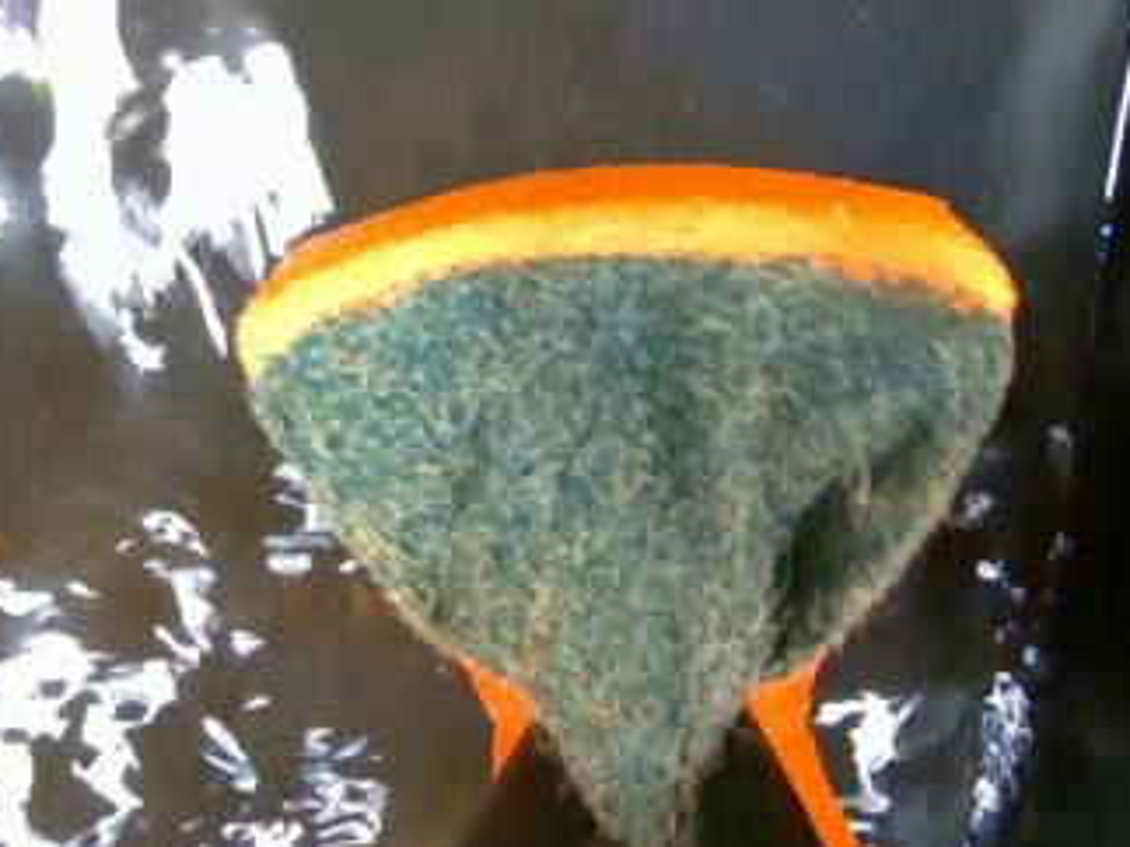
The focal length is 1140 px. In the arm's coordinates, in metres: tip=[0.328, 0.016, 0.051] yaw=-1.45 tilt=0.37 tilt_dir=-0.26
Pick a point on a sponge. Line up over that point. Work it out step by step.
Sponge: pixel (627, 379)
Spot straight below the gripper: (642, 754)
Error right in the picture: about -0.002 m
Error up in the picture: about 0.032 m
Picture right, in the arm's axes = (cos(yaw), sin(yaw)) = (cos(-1.45), sin(-1.45)) = (0.121, -0.993)
Picture up, in the arm's axes = (-sin(yaw), cos(yaw)) = (0.993, 0.121)
Move = error right * picture right + error up * picture up = -0.002 * (0.121, -0.993) + 0.032 * (0.993, 0.121) = (0.032, 0.006) m
Goal = tip + move = (0.328, 0.016) + (0.032, 0.006) = (0.360, 0.022) m
Distance to move = sqrt(0.032^2 + 0.006^2) = 0.033 m
Lined up already (within 0.02 m)? 0.033 >= 0.02, so no
